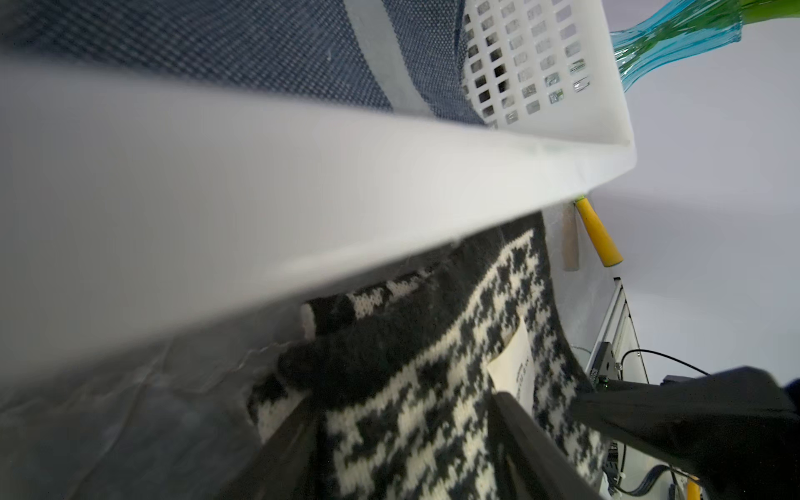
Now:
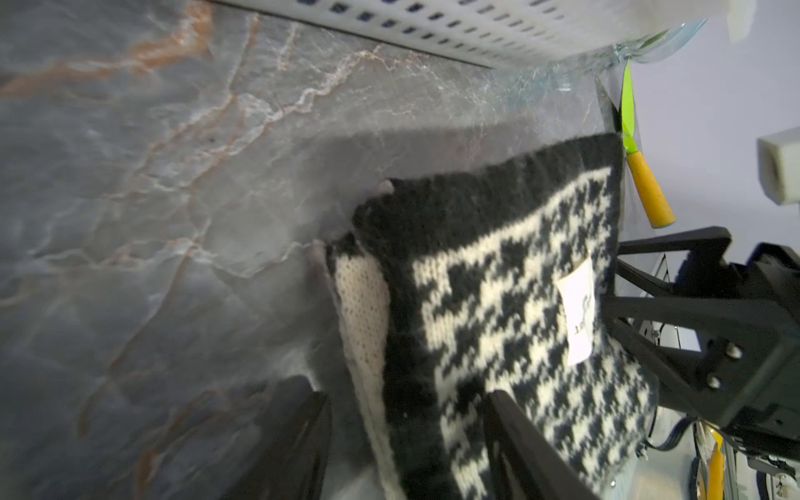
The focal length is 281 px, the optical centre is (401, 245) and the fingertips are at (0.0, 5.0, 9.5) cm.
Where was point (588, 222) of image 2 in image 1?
[516, 291]
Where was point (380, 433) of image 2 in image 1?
out of view
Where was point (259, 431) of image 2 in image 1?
out of view
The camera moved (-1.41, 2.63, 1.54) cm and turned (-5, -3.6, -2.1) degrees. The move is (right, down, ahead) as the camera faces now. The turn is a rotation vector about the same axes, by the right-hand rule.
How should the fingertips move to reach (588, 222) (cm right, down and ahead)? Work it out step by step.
Match in image 1: (516, 291)
Lens distortion: small, but non-square pixels can throw off triangulation
Depth by eye ≈ 16.4 cm
Right of the camera = (x − centre x) × depth ÷ focal length = (588 − 401) × 16.4 ÷ 281 = 10.9 cm
Down from the camera = (y − centre y) × depth ÷ focal length = (222 − 245) × 16.4 ÷ 281 = -1.3 cm
From the fingertips = (right, down, depth) − fingertips = (10.9, -1.3, 16.4) − (0.0, 5.0, 9.5) = (10.9, -6.3, 6.9) cm
Is that point where the fingertips would close? no
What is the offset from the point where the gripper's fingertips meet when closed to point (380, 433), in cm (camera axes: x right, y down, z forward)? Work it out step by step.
Match in image 1: out of view, so can't triangulate
Depth by eye ≈ 9.5 cm
Right of the camera ≈ -0.7 cm
Down from the camera ≈ 6.0 cm
From the fingertips = (right, down, depth) − fingertips = (-0.7, 6.0, 9.5) − (0.0, 5.0, 9.5) = (-0.7, 1.0, 0.0) cm
Is that point where the fingertips would close? yes
